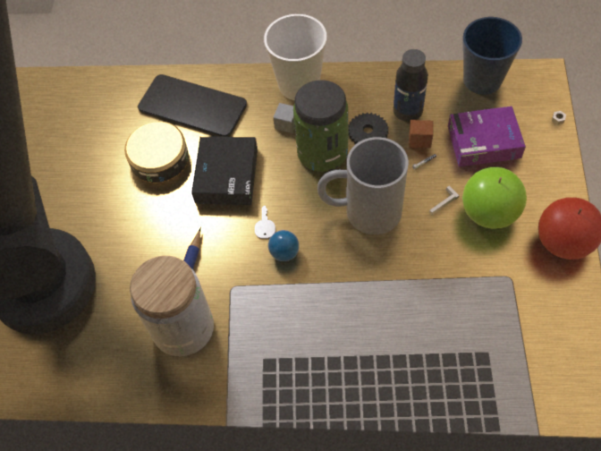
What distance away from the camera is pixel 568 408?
34.10 inches

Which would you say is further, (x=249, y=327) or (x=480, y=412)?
(x=249, y=327)

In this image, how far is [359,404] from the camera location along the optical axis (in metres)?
0.867

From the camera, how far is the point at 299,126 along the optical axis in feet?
3.178

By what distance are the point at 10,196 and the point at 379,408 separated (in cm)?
46.1

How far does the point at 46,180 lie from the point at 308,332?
43.8 cm

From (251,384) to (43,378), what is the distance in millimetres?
257

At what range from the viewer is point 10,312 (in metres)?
0.921

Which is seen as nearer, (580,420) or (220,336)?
(580,420)

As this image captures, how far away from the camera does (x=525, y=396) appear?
2.831 feet

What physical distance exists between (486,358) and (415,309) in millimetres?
100

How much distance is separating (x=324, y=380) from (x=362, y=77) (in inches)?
18.36

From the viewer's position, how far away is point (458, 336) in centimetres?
90.2

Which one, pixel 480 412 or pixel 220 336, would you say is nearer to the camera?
pixel 480 412

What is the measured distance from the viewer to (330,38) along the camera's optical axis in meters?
2.369

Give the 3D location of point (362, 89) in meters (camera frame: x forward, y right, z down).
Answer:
(1.108, 0.090, -0.198)

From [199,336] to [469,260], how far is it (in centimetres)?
34.9

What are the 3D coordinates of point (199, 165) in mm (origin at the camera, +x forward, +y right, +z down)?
(1022, -136, -81)

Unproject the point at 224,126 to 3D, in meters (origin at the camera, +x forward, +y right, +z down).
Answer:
(1.078, -0.107, -0.140)

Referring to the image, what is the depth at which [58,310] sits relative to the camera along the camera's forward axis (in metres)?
0.919

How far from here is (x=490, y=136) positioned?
1.021m
